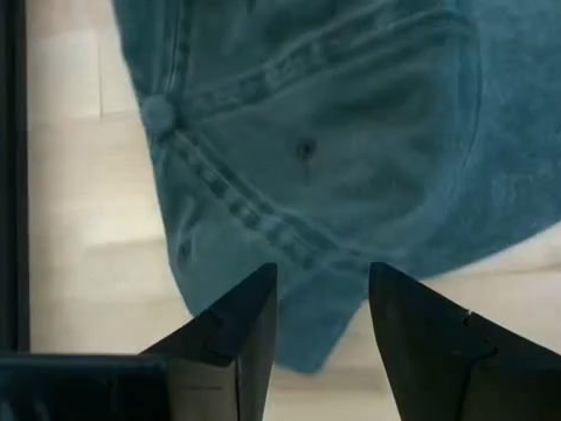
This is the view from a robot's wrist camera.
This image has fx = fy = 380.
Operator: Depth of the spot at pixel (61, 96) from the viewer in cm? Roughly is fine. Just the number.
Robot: 19
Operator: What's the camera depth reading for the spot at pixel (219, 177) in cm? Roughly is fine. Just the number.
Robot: 17
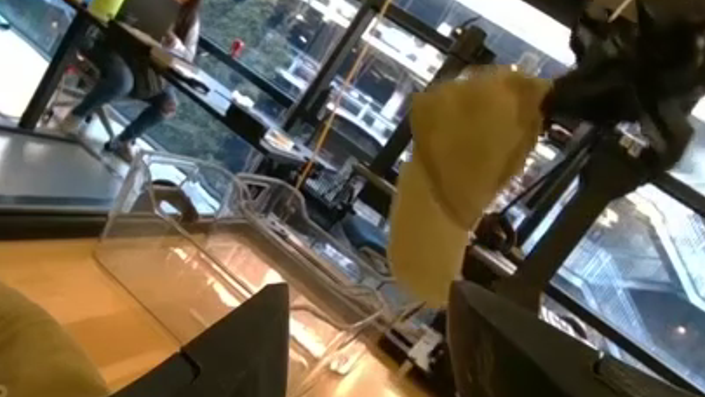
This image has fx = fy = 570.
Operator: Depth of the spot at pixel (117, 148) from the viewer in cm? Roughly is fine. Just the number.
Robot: 351
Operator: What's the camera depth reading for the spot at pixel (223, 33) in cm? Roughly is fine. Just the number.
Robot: 375
